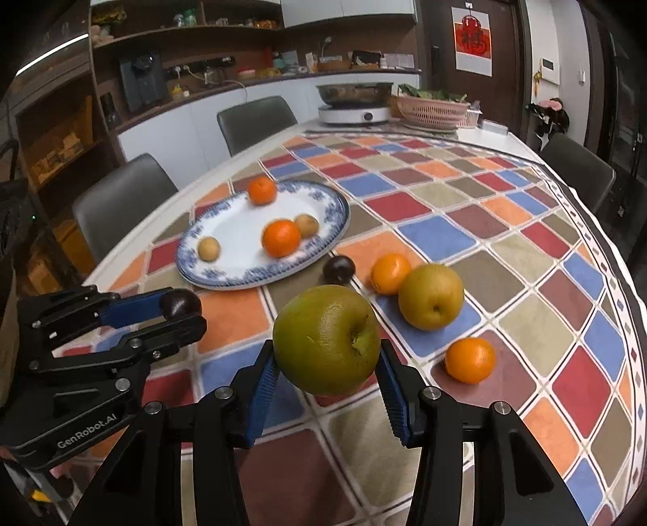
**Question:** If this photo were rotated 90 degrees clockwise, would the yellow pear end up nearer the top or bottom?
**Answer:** bottom

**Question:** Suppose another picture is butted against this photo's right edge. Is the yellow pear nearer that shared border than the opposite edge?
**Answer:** yes

